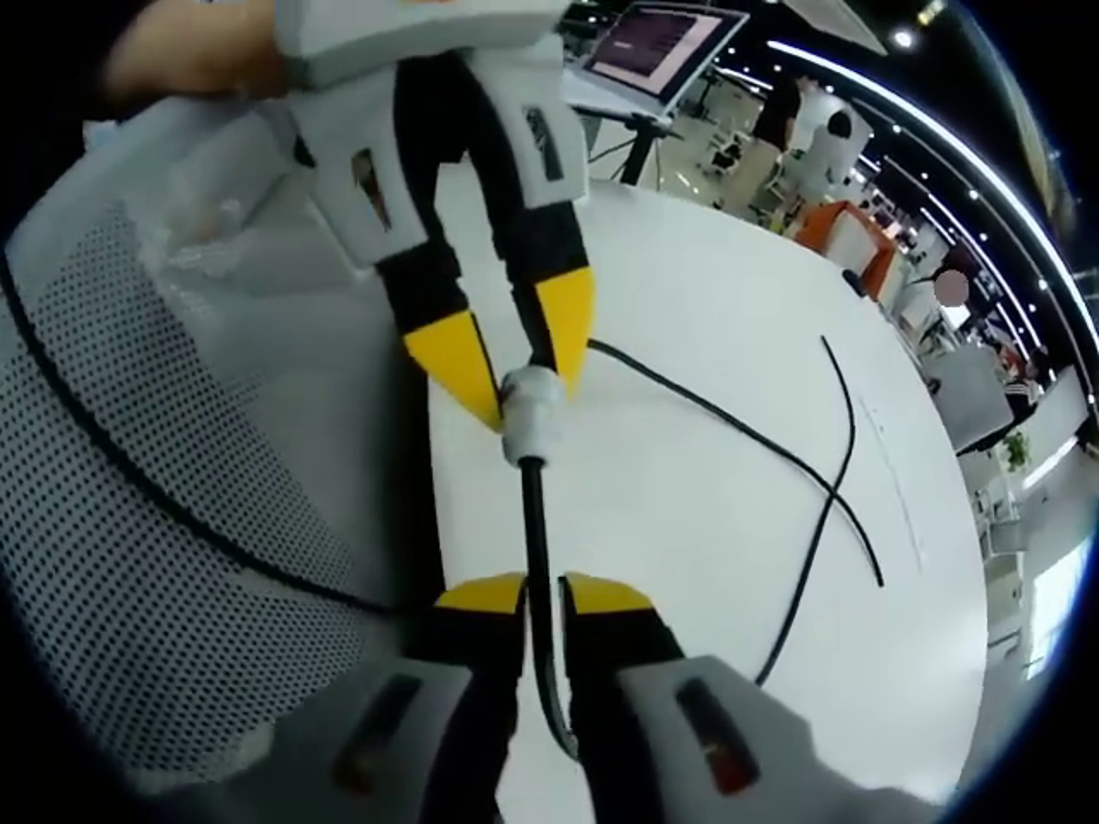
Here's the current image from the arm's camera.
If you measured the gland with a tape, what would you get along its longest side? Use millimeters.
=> about 31mm
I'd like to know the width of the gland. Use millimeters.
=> about 17mm
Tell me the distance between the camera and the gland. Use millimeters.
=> about 117mm
